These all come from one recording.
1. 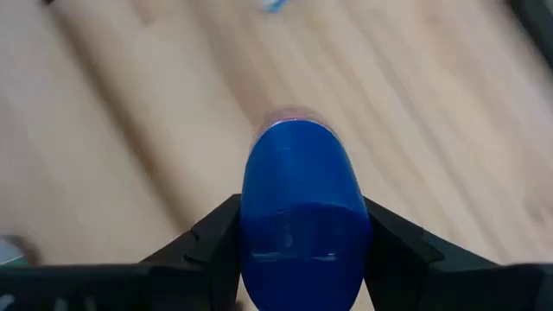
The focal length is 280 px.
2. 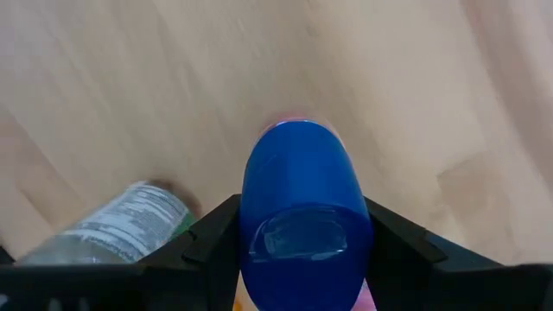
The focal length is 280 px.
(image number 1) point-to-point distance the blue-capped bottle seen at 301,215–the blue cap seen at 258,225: 1.2 cm.
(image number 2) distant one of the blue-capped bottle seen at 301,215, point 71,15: Point 71,15.
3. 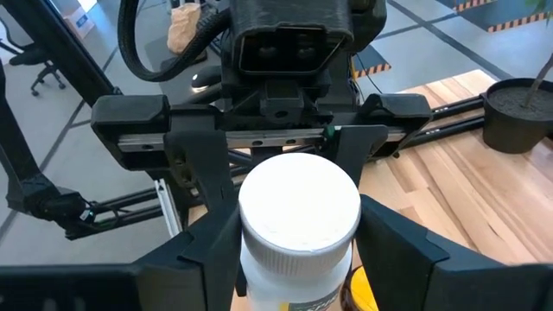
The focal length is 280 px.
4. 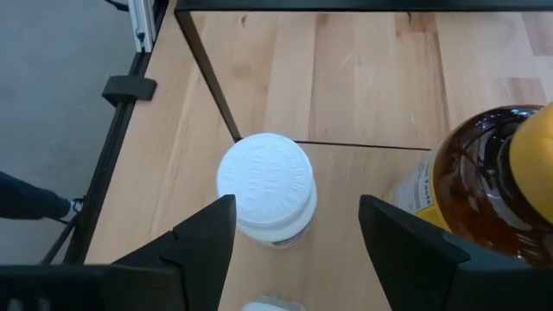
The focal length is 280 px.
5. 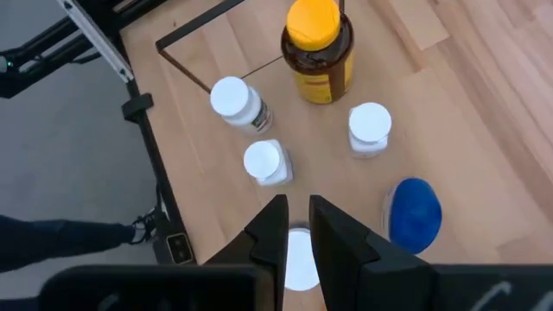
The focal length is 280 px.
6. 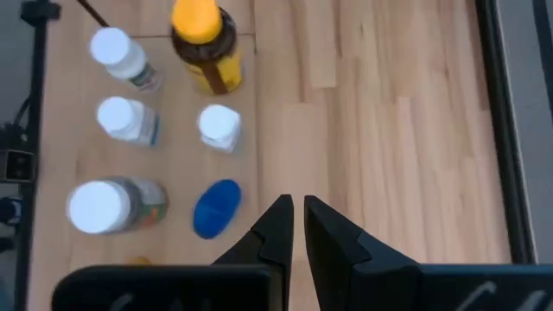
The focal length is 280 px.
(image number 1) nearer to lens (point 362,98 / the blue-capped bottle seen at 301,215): The blue-capped bottle seen at 301,215.
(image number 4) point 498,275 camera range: 4.9 cm.
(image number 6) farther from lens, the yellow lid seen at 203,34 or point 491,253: Point 491,253.
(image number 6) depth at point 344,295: 6.7 cm.
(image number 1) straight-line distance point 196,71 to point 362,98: 17.7 cm.
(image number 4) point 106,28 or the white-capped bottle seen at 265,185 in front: The white-capped bottle seen at 265,185.
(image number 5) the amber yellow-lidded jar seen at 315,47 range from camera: 25.1 cm.
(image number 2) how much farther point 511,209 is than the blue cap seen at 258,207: 16.0 cm.
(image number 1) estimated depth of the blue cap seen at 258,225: 7.9 cm.
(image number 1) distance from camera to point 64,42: 27.3 cm.
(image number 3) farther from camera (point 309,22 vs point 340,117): Point 340,117.
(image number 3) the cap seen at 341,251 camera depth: 9.6 cm.
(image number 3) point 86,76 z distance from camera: 37.7 cm.
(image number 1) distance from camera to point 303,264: 8.2 cm.
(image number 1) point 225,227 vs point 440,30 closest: Point 225,227.
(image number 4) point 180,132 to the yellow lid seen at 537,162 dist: 28.2 cm.
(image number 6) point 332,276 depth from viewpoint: 7.6 cm.
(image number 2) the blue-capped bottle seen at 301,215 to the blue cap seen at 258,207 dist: 1.3 cm.
